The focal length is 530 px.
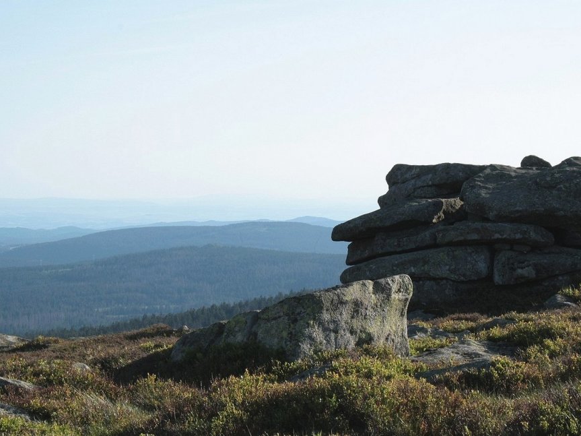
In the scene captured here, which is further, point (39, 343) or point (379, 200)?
point (379, 200)

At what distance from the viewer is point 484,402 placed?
8.18m

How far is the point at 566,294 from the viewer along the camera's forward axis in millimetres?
26712

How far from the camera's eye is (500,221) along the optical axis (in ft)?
105

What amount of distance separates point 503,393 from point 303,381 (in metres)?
3.93

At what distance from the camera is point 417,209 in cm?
3431

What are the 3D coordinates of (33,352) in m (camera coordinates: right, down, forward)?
(-14.71, 7.67, 30.78)

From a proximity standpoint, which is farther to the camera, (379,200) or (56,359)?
(379,200)

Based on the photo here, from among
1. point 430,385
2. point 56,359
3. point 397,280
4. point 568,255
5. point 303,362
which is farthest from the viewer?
point 568,255

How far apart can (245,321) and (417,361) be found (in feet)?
17.3

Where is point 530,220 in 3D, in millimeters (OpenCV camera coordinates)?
(14260, 123, 31396)

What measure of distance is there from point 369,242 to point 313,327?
22650 millimetres

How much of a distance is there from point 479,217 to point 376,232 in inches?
269

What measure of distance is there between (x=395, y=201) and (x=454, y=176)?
530cm

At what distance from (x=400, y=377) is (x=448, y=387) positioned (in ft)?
3.57

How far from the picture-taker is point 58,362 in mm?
17575

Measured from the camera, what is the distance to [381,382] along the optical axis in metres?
9.84

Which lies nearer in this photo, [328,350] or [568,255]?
[328,350]

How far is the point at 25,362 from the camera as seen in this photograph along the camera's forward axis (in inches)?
727

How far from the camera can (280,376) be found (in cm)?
1309

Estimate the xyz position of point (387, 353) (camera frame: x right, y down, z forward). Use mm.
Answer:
(2623, 3658, 14341)

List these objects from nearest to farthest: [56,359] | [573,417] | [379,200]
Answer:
1. [573,417]
2. [56,359]
3. [379,200]

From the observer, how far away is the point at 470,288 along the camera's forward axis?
3084 cm
